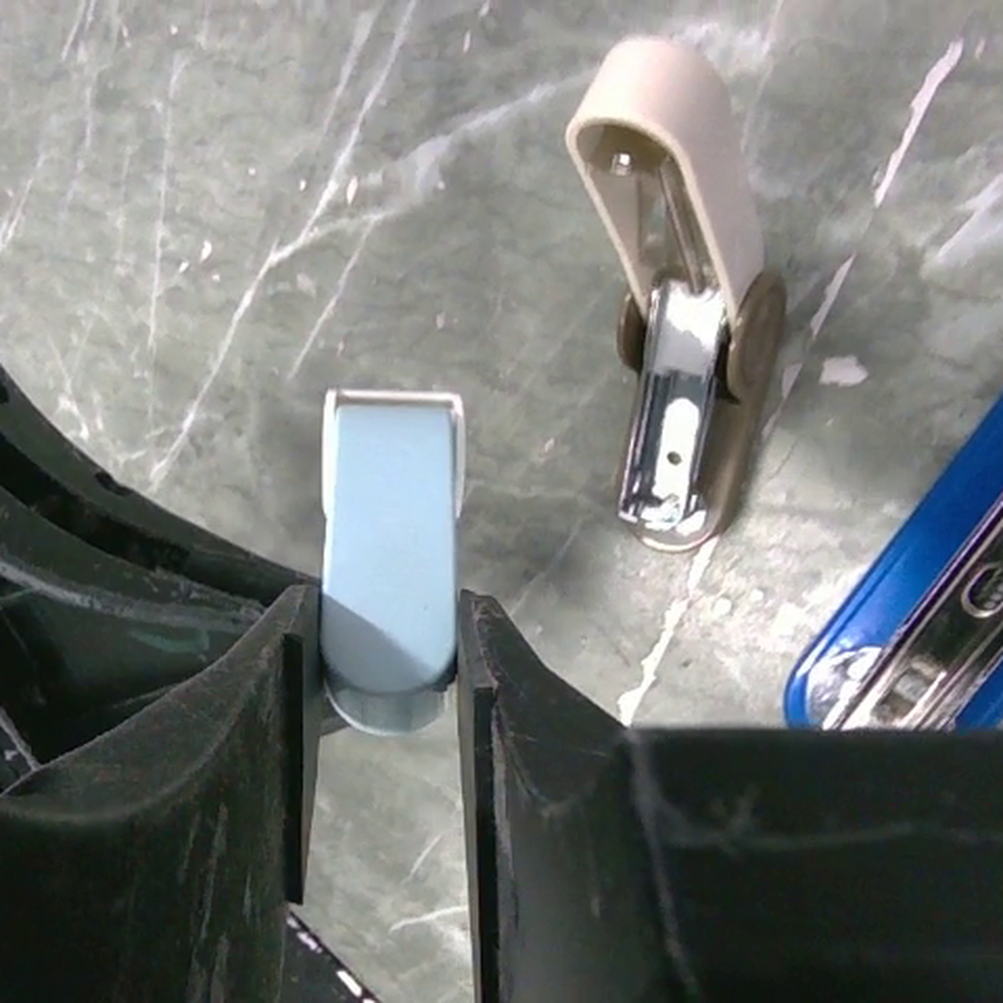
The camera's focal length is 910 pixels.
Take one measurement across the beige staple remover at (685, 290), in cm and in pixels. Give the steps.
Physical span ≈ 3.0 cm
Endpoints: (625, 299), (778, 277)
Span in the image = √((778 - 625)² + (299 - 277)²) = 155 px
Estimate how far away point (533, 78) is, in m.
0.22
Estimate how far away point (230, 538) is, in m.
0.32
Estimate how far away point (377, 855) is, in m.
0.30
